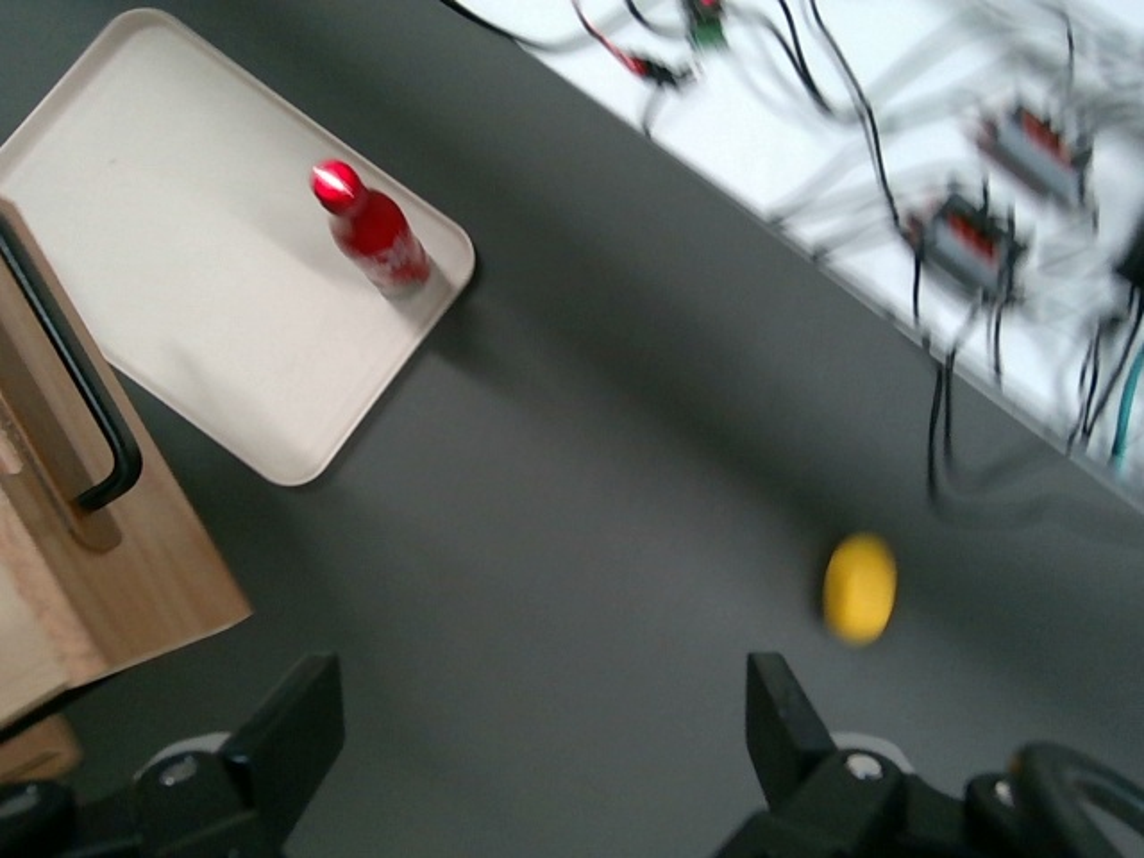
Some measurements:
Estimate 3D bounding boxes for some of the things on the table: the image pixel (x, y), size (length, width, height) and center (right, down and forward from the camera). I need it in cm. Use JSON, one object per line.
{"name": "yellow oval object", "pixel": [860, 580], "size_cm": [9.0, 5.1, 4.7], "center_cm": [23.8, 13.3, 58.0]}

